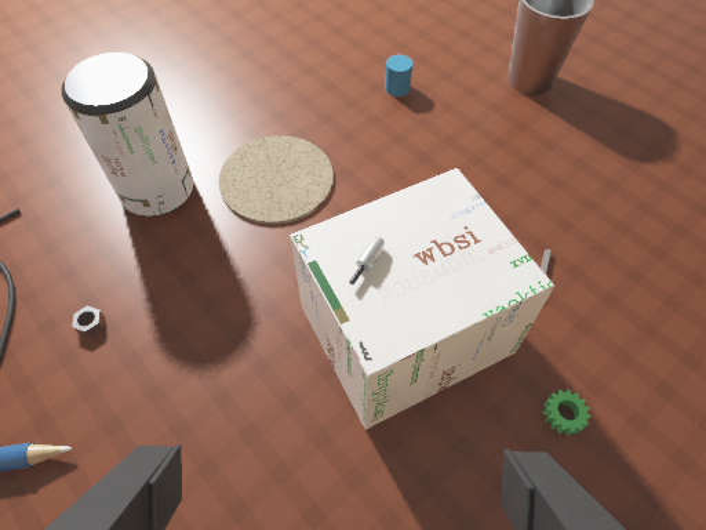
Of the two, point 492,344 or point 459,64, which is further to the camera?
point 459,64

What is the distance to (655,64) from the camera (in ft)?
1.93

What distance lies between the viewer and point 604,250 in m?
0.46

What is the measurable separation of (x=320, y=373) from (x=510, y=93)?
358 mm

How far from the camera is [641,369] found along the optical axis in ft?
1.31

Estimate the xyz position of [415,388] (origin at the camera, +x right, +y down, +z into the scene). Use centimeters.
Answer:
(4.1, 8.0, 35.4)

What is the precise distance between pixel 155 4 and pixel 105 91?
0.34 meters

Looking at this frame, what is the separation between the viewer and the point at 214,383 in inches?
15.53

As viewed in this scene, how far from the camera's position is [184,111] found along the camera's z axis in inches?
21.70

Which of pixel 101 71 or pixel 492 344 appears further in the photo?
pixel 101 71

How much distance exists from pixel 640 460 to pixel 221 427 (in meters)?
0.28

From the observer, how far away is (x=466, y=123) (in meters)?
0.54

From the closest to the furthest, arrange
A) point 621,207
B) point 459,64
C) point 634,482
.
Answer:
point 634,482 → point 621,207 → point 459,64

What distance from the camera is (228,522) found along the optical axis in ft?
1.13

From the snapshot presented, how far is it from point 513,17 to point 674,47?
0.586 ft

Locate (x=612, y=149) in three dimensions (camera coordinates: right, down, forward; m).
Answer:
(0.247, -0.109, 0.520)

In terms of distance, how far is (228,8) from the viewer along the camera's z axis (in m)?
0.65
